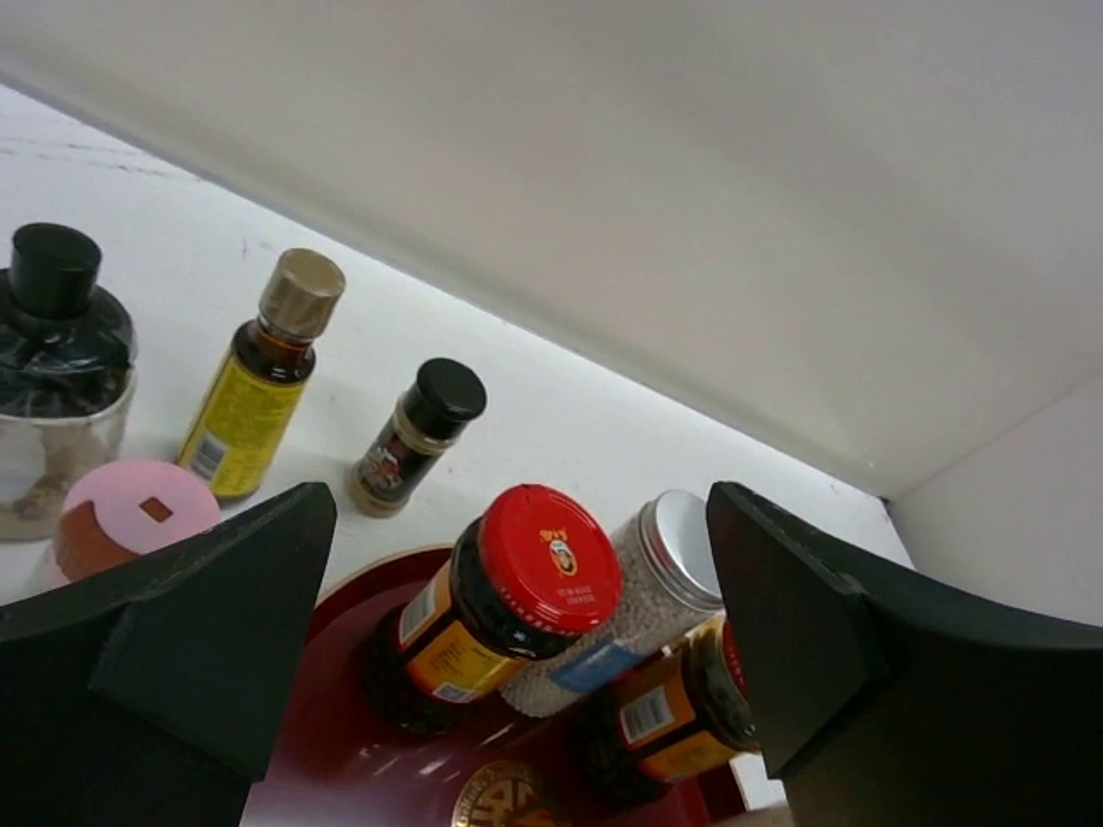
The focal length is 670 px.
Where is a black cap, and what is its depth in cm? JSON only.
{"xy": [56, 259], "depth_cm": 22.0}
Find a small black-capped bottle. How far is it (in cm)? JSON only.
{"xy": [445, 397], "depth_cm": 34.6}
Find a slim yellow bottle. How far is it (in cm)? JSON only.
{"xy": [231, 443], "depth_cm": 31.4}
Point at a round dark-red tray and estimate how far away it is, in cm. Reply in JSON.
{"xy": [347, 767], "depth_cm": 30.5}
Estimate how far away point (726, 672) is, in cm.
30.2
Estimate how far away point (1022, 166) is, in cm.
56.0
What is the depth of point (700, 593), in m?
0.289
